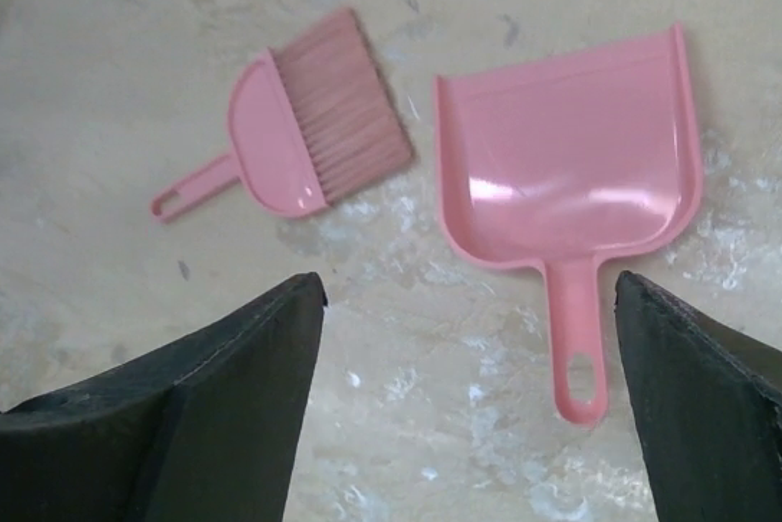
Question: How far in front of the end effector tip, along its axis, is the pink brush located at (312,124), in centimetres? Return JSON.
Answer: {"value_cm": 23.7}

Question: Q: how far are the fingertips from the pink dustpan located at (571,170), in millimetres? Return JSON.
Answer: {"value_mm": 218}

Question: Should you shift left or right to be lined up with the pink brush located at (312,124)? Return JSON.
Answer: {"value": "left"}

